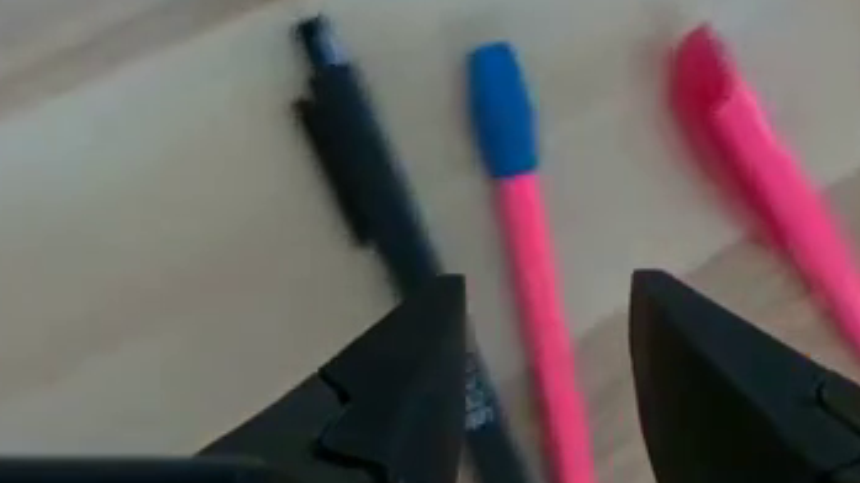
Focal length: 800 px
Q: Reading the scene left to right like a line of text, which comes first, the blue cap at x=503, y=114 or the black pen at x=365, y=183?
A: the black pen
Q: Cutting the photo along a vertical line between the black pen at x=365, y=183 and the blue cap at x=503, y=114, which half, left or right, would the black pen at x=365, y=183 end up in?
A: left
